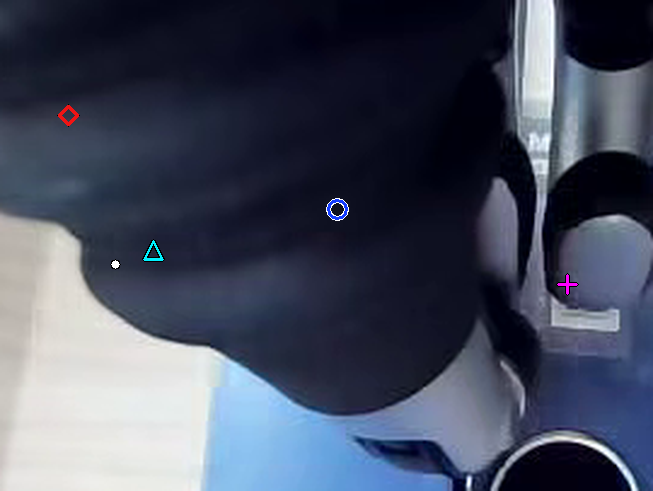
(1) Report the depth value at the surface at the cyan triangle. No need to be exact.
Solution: About 7 cm.
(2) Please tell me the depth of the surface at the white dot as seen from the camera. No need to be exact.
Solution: Approximately 7 cm.
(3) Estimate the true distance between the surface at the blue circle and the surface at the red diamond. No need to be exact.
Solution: ~2 cm
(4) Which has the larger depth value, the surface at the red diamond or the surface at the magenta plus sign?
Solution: The surface at the magenta plus sign is farther.
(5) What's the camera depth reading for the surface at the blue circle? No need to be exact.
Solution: It's 7 cm away.
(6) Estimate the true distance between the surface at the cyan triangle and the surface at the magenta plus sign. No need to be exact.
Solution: Around 7 cm, point to point.
